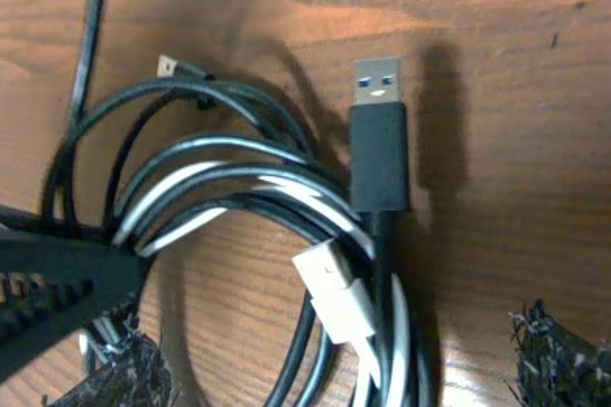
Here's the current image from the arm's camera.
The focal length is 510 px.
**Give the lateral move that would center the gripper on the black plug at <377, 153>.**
0.012 metres right

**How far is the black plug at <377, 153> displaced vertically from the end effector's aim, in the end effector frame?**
0.029 metres up

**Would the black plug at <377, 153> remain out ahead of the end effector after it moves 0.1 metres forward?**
no

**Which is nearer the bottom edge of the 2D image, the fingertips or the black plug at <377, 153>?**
the fingertips

